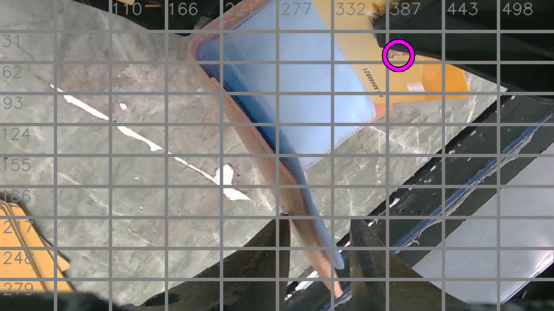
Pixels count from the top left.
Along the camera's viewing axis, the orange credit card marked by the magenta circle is 187mm out.
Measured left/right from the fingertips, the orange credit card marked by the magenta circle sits 35mm right.
